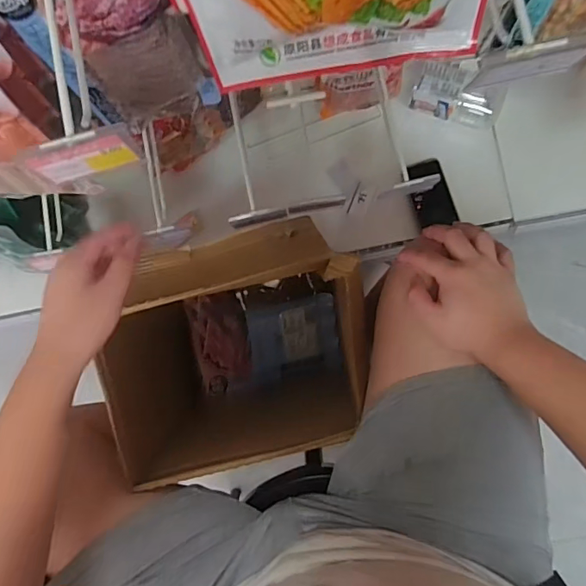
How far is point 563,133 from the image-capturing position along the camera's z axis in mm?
999

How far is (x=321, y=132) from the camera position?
3.130 feet

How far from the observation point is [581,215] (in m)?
1.045

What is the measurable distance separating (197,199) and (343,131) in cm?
32.5

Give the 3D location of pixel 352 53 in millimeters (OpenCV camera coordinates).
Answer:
(37, -148, 297)

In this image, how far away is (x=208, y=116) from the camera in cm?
86.4

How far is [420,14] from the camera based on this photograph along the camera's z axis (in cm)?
26.6

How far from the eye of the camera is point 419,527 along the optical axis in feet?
1.592

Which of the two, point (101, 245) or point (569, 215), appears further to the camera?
point (569, 215)

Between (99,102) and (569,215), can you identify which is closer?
(99,102)

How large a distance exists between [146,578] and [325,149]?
30.82 inches

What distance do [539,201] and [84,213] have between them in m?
1.000

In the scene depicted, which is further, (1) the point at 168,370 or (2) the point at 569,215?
(2) the point at 569,215

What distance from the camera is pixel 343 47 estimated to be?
11.54 inches

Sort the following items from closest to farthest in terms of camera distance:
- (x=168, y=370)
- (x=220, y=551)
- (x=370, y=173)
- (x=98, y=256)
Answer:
(x=98, y=256), (x=220, y=551), (x=168, y=370), (x=370, y=173)

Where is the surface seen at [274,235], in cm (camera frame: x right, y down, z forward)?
(-2.4, -7.4, 62.0)

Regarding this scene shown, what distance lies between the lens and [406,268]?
0.552m

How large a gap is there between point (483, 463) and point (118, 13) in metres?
0.566

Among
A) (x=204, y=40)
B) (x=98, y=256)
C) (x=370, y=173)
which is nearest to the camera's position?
(x=204, y=40)

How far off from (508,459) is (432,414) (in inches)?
3.54

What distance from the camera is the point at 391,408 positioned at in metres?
0.533

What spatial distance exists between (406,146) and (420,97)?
97 mm

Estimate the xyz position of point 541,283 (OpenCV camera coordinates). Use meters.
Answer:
(0.585, -0.021, 1.133)
